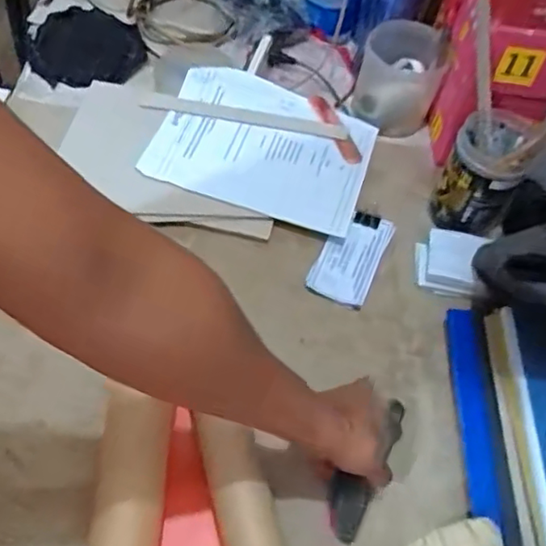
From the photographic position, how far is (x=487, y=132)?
702 millimetres

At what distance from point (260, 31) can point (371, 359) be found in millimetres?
551

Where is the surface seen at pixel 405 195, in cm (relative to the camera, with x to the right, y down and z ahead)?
(16.9, -10.2, 78.3)

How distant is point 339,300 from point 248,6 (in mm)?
485

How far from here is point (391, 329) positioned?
27.39 inches

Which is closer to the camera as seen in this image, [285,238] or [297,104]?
[285,238]

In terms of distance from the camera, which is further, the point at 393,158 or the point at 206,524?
the point at 393,158

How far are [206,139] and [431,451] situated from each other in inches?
18.82

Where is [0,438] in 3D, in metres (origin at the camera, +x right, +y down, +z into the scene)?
(-0.267, 0.161, 0.576)

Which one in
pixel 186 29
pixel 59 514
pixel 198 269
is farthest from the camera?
pixel 186 29

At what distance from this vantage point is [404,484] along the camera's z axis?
1.988ft

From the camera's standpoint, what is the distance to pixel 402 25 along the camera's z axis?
0.82 meters

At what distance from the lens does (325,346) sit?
67.1 cm

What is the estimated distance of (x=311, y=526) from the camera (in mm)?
570

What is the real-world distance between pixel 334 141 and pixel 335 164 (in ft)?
0.12

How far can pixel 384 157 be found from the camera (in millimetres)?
826

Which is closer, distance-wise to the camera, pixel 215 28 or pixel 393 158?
pixel 393 158

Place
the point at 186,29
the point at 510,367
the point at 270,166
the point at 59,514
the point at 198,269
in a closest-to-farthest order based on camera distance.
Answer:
1. the point at 198,269
2. the point at 59,514
3. the point at 510,367
4. the point at 270,166
5. the point at 186,29

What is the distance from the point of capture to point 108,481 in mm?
509

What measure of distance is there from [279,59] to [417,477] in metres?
0.62

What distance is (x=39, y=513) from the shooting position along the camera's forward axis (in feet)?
1.81

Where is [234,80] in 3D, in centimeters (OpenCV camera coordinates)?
(-5.6, -27.3, 84.1)

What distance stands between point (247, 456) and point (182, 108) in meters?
0.48
